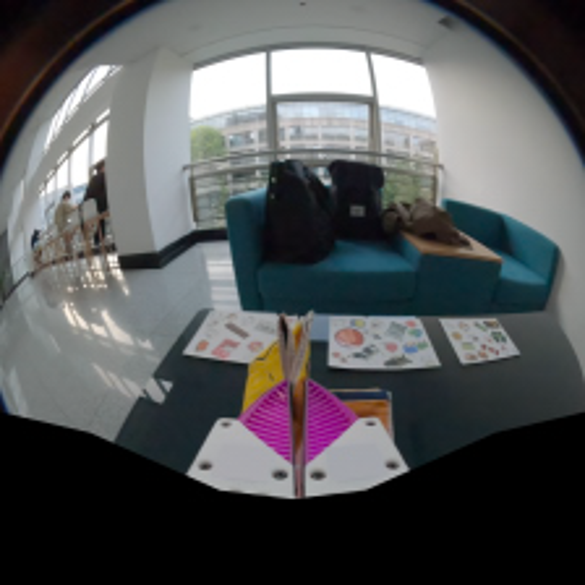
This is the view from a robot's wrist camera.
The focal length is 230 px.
- est. distance the spot at (124, 158) to the spot at (432, 283) (millimetres): 2916
- camera-to-spot at (184, 442) distance (millimetres): 237
- depth order the spot at (353, 455) vs the spot at (432, 283) - farther: spot at (432, 283)
